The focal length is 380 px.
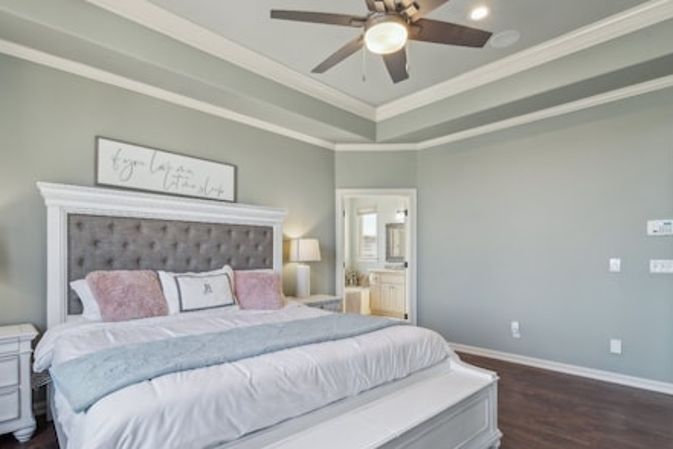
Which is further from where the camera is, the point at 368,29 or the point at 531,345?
the point at 531,345

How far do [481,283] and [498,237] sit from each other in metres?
0.57

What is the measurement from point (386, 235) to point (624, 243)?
13.8 ft

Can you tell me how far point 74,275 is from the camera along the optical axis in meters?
2.83

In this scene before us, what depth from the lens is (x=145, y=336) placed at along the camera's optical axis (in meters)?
2.20

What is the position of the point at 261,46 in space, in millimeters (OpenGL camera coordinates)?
(-648, 1514, -3401)

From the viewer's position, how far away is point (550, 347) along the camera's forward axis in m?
3.85

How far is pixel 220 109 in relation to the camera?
154 inches

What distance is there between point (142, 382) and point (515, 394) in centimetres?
296

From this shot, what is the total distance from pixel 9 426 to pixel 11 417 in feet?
0.21

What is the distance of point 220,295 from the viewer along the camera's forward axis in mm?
3114

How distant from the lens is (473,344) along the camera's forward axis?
4.46 m

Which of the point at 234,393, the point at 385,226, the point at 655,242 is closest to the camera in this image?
the point at 234,393

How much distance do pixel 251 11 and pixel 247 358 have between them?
8.30 feet

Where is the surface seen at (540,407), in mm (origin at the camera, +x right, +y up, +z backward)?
(1599, -1438, -2877)

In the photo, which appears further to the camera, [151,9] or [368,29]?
[151,9]

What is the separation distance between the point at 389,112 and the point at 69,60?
3.17 m

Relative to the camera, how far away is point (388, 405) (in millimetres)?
1905

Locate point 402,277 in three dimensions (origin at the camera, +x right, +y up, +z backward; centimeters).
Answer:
(115, -96, -665)

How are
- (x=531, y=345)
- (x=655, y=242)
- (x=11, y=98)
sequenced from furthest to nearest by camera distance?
(x=531, y=345), (x=655, y=242), (x=11, y=98)

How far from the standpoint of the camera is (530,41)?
3.34 m

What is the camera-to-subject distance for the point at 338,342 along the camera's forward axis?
6.69 ft

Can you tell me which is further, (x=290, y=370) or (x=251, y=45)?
(x=251, y=45)
